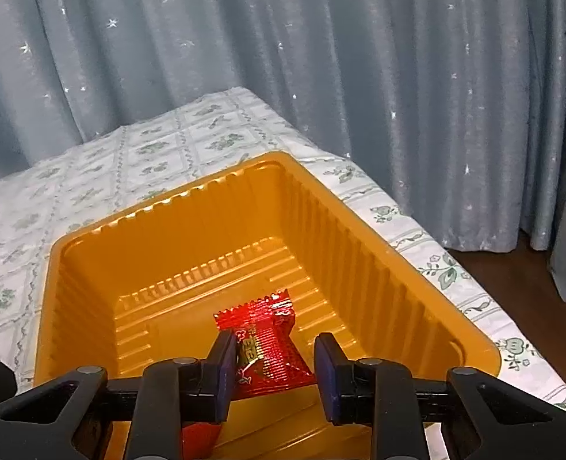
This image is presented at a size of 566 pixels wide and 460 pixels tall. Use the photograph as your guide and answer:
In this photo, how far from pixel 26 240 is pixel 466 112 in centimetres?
109.5

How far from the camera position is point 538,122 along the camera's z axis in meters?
1.065

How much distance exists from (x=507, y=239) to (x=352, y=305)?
1.239 metres

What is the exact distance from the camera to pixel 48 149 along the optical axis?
2.440ft

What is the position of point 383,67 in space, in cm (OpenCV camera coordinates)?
(21.3, -34.5, 85.2)

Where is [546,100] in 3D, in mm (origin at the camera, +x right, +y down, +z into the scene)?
(740, -367, 1009)

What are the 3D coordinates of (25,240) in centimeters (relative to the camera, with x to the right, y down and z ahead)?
(-32.4, 1.1, 47.3)

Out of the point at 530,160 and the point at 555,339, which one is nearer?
the point at 555,339

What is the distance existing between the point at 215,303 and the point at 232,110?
16.88 inches

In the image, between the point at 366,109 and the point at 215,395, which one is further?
the point at 366,109

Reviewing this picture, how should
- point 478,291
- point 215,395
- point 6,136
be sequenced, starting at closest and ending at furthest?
point 215,395
point 478,291
point 6,136

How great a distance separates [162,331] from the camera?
305 mm

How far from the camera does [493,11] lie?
35.76 inches

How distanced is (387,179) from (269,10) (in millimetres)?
479

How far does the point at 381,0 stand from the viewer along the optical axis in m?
0.772

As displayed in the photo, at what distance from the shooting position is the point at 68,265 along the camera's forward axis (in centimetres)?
30.9

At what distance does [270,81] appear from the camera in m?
0.891

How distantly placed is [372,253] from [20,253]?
0.424 metres

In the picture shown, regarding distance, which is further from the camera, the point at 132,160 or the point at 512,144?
the point at 512,144

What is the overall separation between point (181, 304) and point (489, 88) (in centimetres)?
105.3

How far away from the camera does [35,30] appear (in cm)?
63.8

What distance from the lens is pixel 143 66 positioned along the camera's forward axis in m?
0.785

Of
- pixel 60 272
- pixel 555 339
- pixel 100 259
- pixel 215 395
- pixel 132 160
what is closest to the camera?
pixel 215 395
